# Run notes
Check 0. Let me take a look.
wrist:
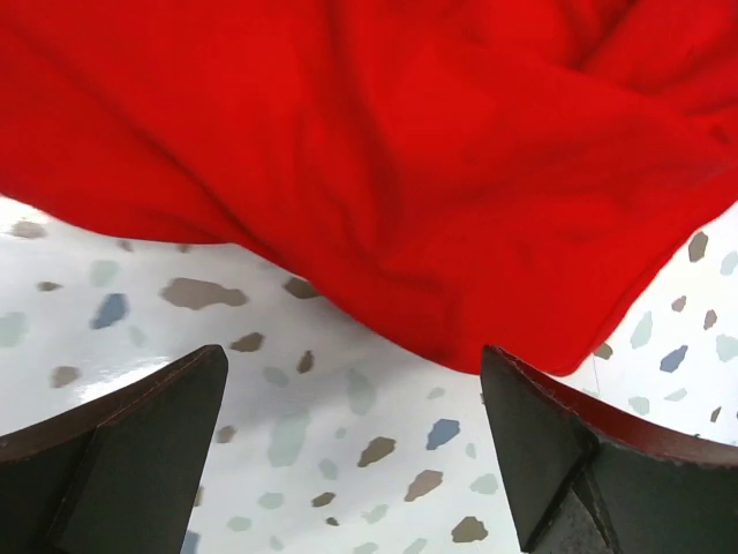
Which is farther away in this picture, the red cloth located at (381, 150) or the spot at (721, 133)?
the spot at (721, 133)

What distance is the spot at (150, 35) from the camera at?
15.4cm

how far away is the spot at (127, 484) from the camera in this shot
8.7cm

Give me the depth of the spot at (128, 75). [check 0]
15.4cm

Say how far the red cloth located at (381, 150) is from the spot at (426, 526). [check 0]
17.5cm

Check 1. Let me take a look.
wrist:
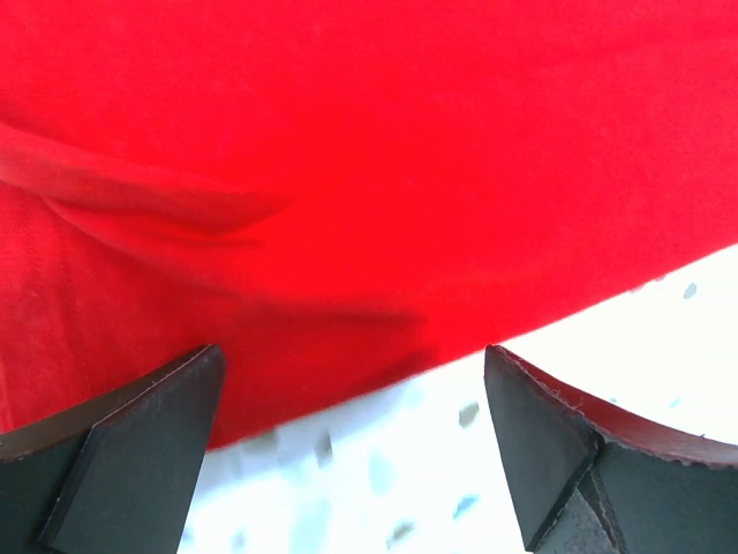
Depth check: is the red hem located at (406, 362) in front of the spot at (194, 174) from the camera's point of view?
nope

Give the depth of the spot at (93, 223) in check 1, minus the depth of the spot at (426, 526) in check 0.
-8.3cm

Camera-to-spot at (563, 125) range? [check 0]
19.1cm

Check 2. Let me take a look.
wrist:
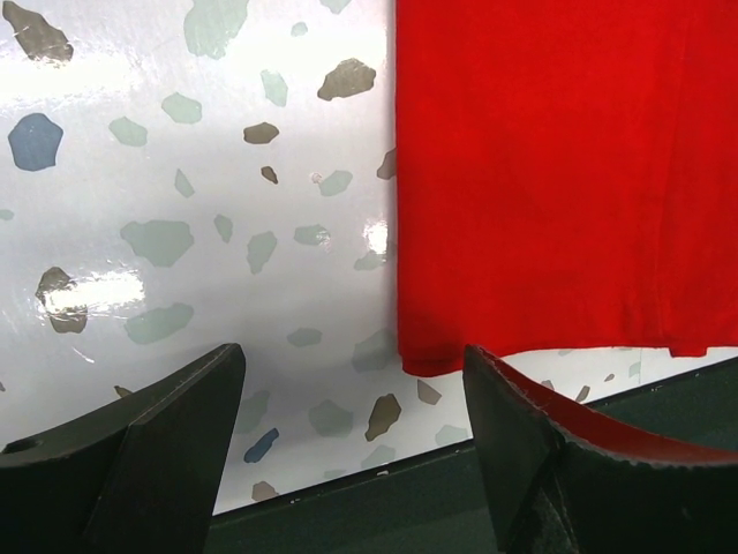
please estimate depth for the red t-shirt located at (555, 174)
16.3cm

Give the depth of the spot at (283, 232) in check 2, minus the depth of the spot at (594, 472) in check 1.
6.8cm

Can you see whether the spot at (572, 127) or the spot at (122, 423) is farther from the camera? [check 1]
the spot at (572, 127)

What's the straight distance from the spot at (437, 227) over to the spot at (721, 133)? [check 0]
15.4cm

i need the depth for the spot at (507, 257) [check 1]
18.4cm

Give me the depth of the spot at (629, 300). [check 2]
18.1cm

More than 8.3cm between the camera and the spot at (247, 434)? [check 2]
yep

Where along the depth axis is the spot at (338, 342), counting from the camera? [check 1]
16.5cm

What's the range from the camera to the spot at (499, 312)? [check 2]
17.0cm

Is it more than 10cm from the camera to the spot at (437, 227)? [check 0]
yep

